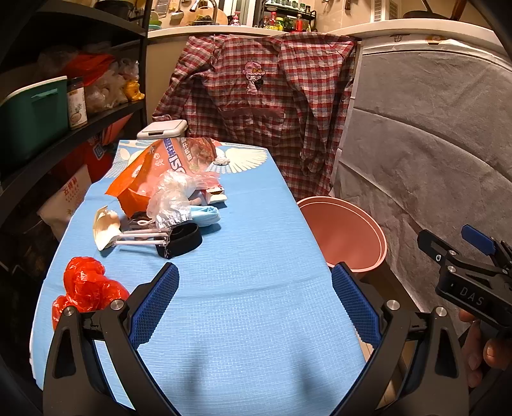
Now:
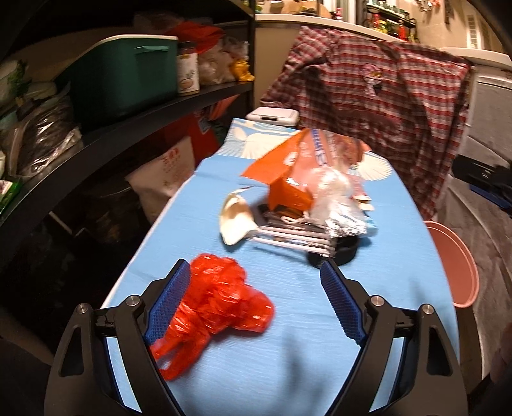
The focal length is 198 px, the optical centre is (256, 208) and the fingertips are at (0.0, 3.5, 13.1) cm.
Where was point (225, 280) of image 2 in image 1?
[82, 270]
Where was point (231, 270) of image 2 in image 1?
[87, 264]
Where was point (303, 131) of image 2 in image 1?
[156, 142]
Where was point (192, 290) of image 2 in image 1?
[67, 282]
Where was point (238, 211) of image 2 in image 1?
[110, 223]
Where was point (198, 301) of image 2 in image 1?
[71, 290]
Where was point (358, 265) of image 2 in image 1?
[203, 250]
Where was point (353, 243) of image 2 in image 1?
[191, 231]
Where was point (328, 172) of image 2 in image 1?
[165, 175]
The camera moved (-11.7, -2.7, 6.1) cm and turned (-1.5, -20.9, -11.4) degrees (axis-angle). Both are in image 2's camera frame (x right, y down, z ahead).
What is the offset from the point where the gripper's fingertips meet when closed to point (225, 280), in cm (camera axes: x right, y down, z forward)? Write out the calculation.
In image 1: (82, 270)
Lens distortion: too large to triangulate
Estimated depth ≈ 16.0 cm
Right of the camera ≈ -2.6 cm
Down from the camera ≈ 6.2 cm
Offset = (right, down, depth) - fingertips = (-2.6, 6.2, 16.0) - (0.0, 3.5, 13.1) = (-2.6, 2.7, 2.9) cm
If I closed now, would that point be between the fingertips? no
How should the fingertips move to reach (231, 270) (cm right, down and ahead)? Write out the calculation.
In image 1: (87, 264)
Lens distortion: too large to triangulate
Estimated depth ≈ 17.5 cm
Right of the camera ≈ -2.2 cm
Down from the camera ≈ 5.7 cm
Offset = (right, down, depth) - fingertips = (-2.2, 5.7, 17.5) - (0.0, 3.5, 13.1) = (-2.2, 2.2, 4.4) cm
If I closed now, would that point be between the fingertips? no
